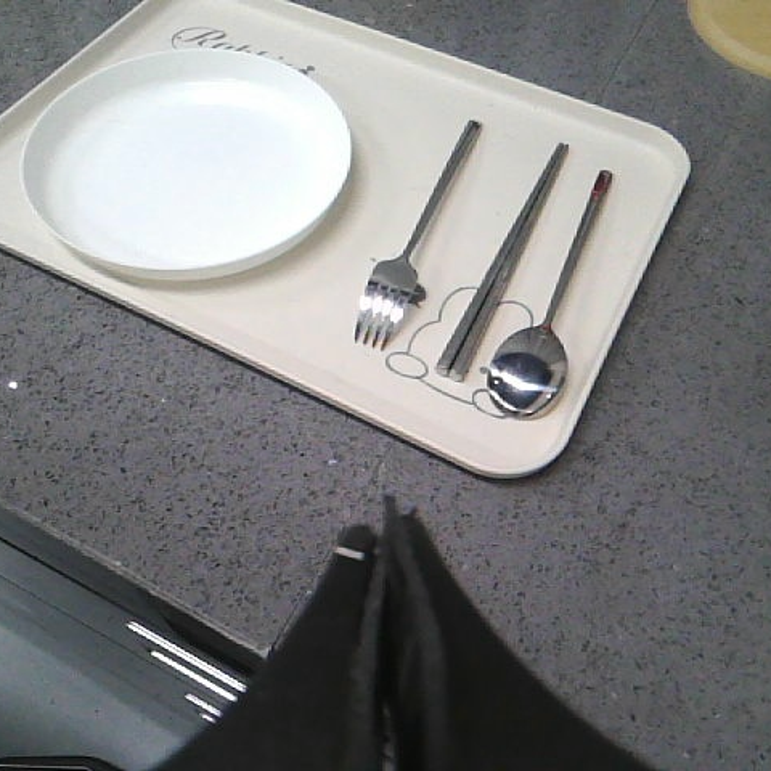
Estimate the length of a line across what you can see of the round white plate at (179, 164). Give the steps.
True size ≈ 18.2 cm
Edges: (21, 164), (349, 164)
Size in pixels = 349 − 21 = 328 px
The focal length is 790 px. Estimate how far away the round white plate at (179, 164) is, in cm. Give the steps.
Distance from the camera = focal length × true size / size in pixels = 790 × 18.2 / 328 = 43.8 cm
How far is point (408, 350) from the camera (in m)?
0.400
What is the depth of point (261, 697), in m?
0.072
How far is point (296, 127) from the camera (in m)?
0.486
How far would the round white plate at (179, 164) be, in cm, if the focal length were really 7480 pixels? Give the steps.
Distance from the camera = focal length × true size / size in pixels = 7480 × 18.2 / 328 = 415.0 cm
